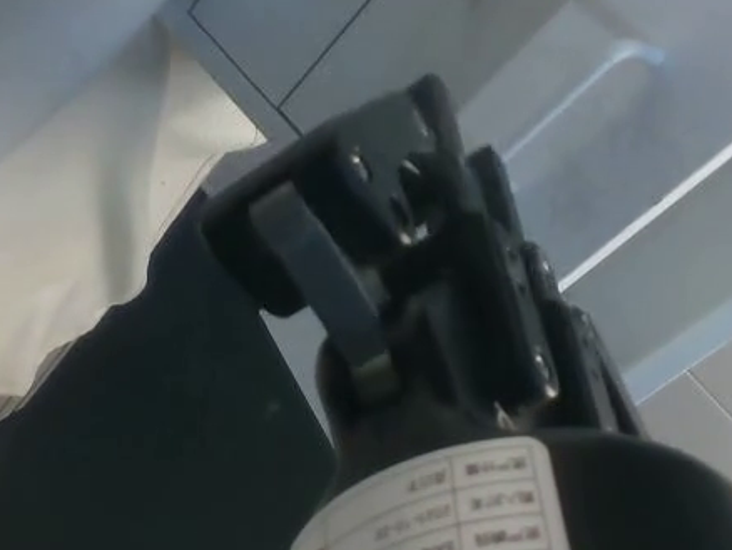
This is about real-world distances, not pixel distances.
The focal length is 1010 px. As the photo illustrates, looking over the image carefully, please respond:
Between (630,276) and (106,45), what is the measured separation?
0.301 m

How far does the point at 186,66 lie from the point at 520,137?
362mm

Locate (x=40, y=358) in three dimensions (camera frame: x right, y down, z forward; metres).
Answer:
(-0.336, 0.086, 1.033)

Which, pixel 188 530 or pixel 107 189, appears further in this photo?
pixel 188 530

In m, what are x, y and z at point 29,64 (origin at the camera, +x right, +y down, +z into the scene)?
(-0.169, -0.106, 0.506)

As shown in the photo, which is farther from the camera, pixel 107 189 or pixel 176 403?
pixel 176 403

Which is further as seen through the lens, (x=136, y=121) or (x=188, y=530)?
(x=188, y=530)

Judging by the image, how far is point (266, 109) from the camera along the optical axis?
1.917ft

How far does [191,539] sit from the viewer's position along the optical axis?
1.194m

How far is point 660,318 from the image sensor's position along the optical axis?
20.88 inches

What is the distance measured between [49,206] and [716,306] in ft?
1.484

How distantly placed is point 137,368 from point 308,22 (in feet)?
2.542

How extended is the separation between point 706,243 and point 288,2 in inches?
10.03

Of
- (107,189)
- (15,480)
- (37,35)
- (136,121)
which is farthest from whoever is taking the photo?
(15,480)

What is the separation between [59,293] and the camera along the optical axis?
0.912 meters

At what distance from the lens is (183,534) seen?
1.195 metres

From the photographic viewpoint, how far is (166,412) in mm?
1237

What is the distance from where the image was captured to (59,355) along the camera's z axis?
1150 mm

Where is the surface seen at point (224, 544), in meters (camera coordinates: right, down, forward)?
(-0.168, 0.320, 1.196)

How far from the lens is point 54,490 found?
1.178m

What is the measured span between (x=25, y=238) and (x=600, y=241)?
50.1cm

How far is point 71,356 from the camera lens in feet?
3.942

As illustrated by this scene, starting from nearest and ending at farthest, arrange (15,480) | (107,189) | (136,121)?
(136,121)
(107,189)
(15,480)
